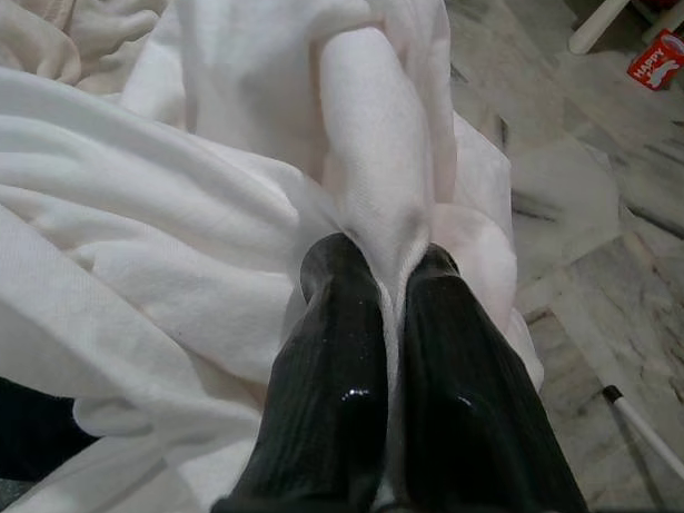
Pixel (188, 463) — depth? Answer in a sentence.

Pixel (188, 463) is at a depth of 9.8 centimetres.

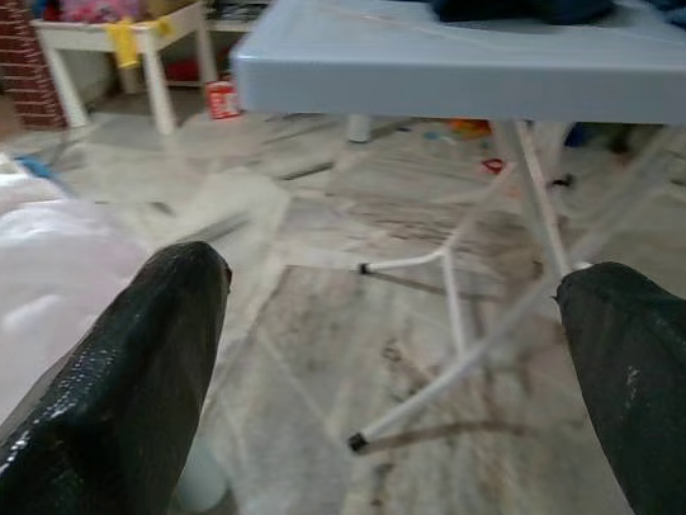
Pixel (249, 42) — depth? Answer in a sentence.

Pixel (249, 42) is at a depth of 39.9 centimetres.

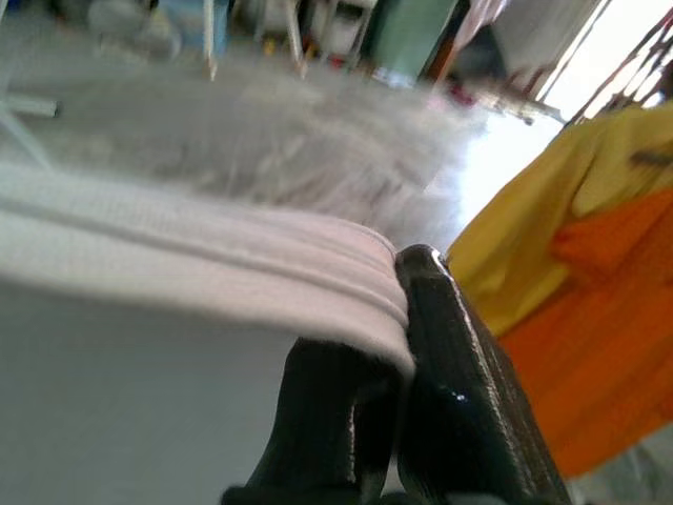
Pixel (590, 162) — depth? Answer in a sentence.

Pixel (590, 162) is at a depth of 52.3 centimetres.

